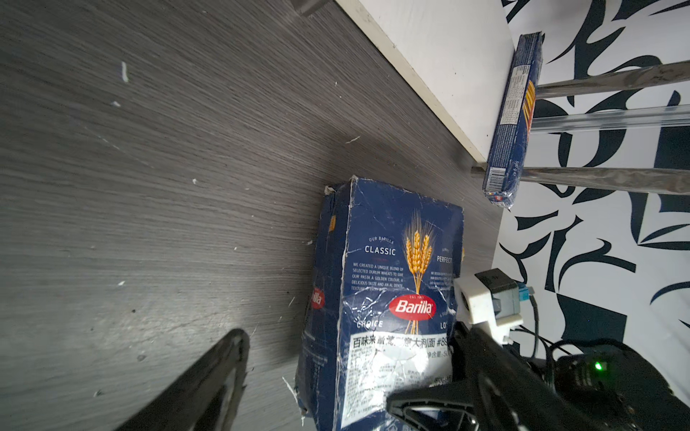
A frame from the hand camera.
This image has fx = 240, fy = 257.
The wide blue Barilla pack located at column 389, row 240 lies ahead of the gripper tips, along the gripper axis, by 110 millimeters.
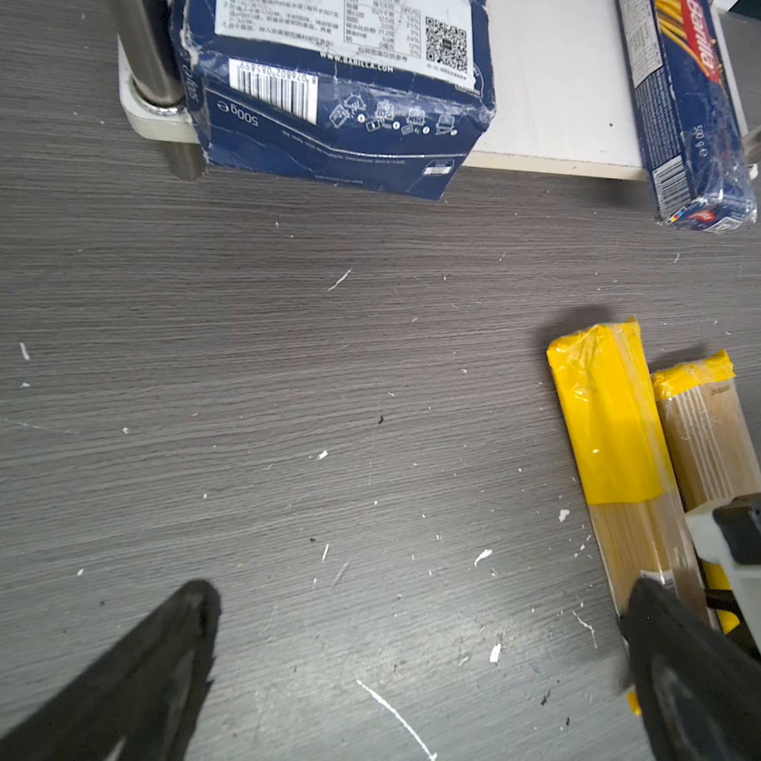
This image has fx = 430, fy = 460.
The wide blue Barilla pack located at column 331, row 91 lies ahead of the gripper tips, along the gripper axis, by 154 millimeters.
